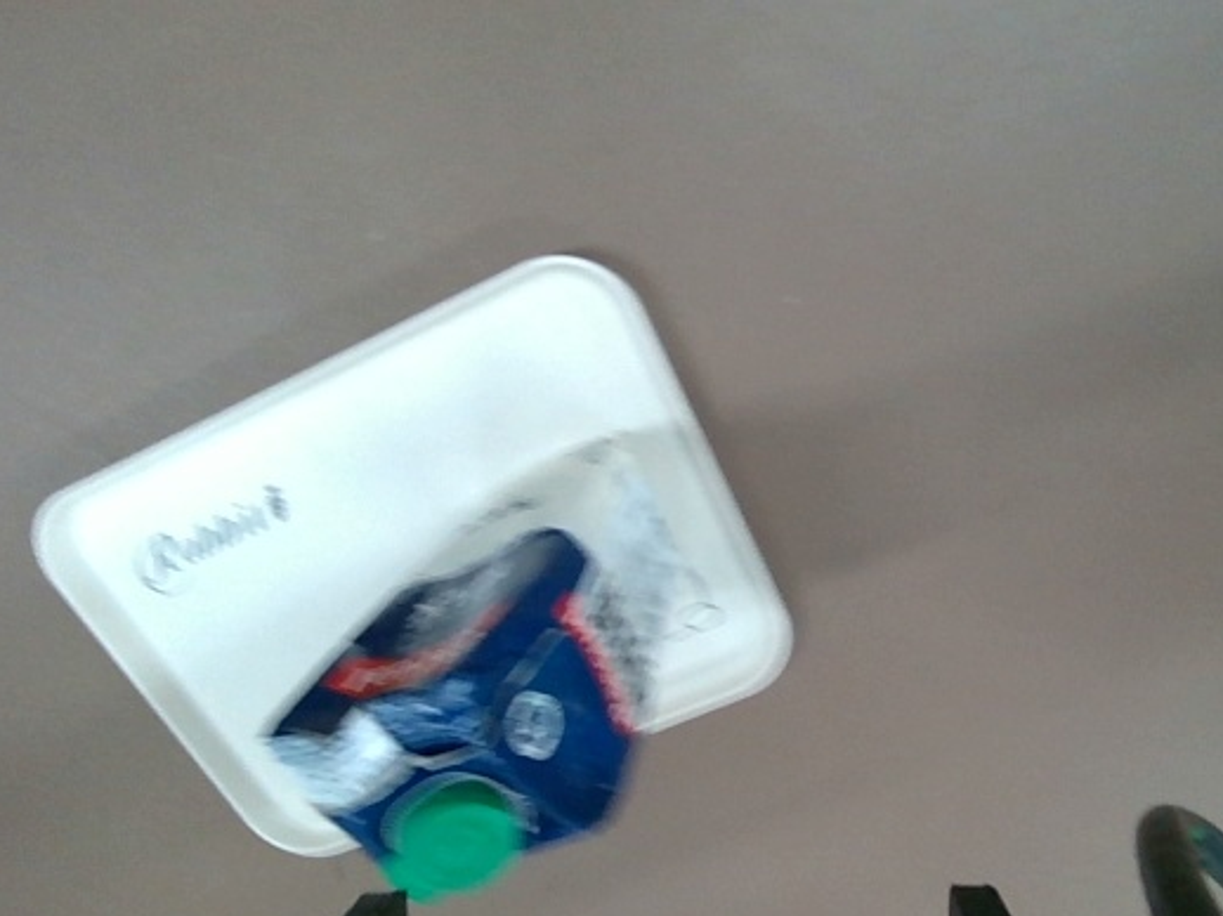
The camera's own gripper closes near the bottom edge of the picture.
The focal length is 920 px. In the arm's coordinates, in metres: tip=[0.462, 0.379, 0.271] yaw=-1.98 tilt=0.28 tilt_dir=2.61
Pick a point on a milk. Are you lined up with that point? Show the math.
Milk: at (478, 711)
Where the gripper would land: (730, 471)
Gap right in the image: about -0.054 m
Gap up in the image: about 0.001 m
Image right, in the arm's axes = (cos(yaw), sin(yaw)) = (cos(-1.98), sin(-1.98)) = (-0.398, -0.917)
Image up, in the arm's axes = (-sin(yaw), cos(yaw)) = (0.917, -0.398)
Move = gap right * image right + gap up * image up = -0.054 * (-0.398, -0.917) + 0.001 * (0.917, -0.398) = (0.022, 0.049) m
Goal = tip + move = (0.462, 0.379) + (0.022, 0.049) = (0.484, 0.428) m
Distance to move = sqrt(0.022^2 + 0.049^2) = 0.054 m
Lined up (within 0.02 m)? 0.054 >= 0.02, so no
